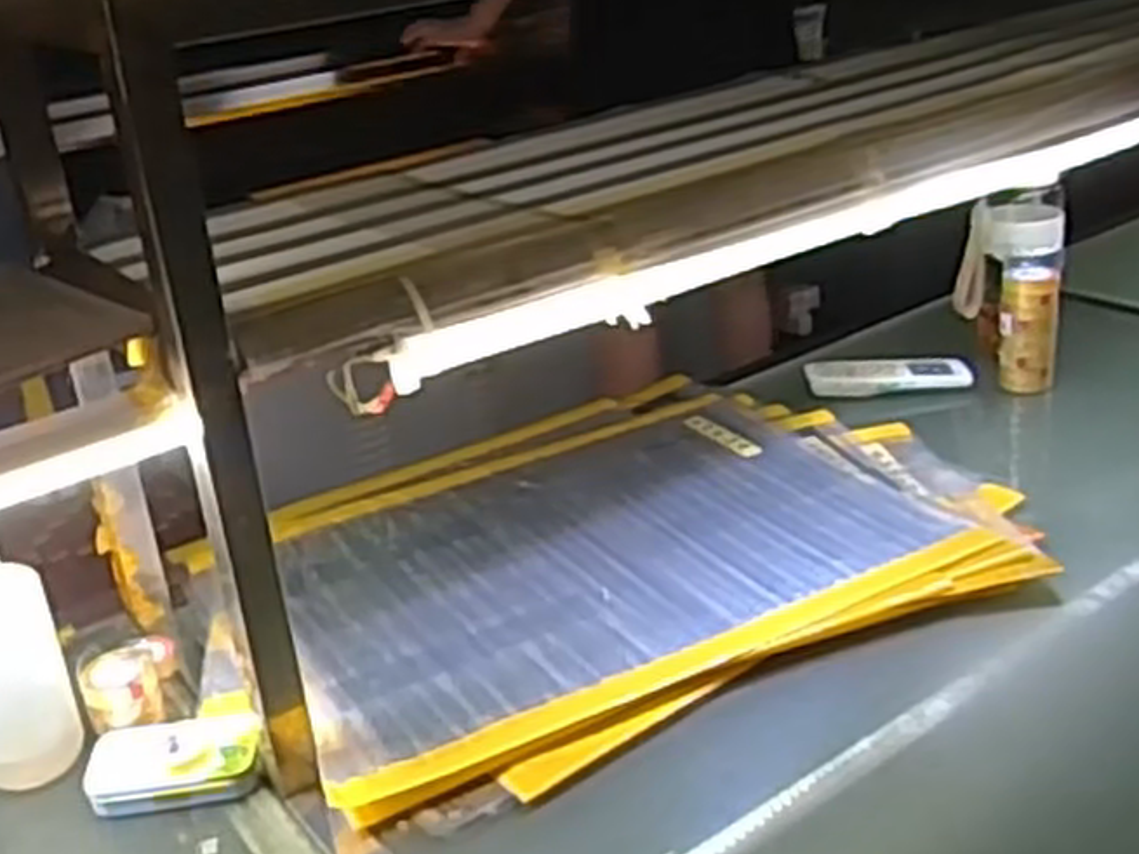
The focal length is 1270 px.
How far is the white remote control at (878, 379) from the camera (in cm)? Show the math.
Opposite edges: (805, 382), (974, 374)
Real size across the view ≈ 17.4 cm
Size in pixels = √((974 − 805)² + (382 − 374)²) = 169 px
Depth = focal length × real size ÷ size in pixels = 1270 × 17.4 ÷ 169 = 130.8 cm
